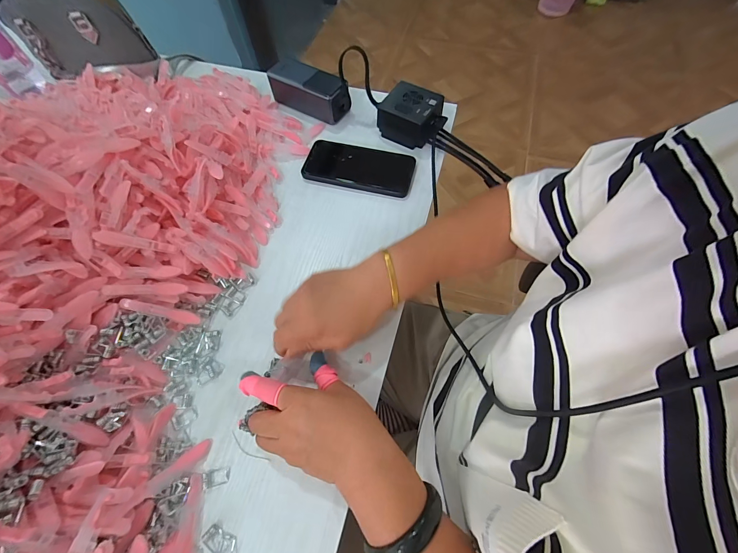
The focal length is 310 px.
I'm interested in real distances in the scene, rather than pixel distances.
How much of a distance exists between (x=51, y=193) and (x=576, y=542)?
0.522 m

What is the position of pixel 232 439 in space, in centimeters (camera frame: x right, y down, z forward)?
(-13.8, 16.4, 31.5)

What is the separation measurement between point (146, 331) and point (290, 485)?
22.8 cm

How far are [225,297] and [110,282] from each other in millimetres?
117

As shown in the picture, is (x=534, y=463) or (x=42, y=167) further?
(x=42, y=167)

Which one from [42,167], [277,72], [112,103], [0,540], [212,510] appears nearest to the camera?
[0,540]

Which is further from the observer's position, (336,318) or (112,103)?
(112,103)

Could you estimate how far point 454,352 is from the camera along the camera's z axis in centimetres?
44.4

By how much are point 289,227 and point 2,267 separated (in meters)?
0.279

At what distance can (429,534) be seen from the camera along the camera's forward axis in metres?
0.243

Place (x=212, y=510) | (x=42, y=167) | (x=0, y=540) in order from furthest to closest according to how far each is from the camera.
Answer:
(x=42, y=167), (x=212, y=510), (x=0, y=540)

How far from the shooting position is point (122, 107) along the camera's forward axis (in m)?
0.420

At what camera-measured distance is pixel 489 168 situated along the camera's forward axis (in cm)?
47.5

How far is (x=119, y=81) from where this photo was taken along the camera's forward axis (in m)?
0.503

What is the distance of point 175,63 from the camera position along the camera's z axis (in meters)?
0.587

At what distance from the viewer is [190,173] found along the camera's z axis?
1.319 ft

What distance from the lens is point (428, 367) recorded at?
0.482 metres

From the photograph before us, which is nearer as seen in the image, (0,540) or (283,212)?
(0,540)

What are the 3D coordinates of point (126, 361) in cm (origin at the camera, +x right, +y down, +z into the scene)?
(-25.7, 9.0, 33.3)

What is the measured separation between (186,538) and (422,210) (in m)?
0.432

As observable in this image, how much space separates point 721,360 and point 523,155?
71.60 inches

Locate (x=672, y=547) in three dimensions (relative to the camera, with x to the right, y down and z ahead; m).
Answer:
(0.141, 0.126, 0.146)

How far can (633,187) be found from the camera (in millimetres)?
217
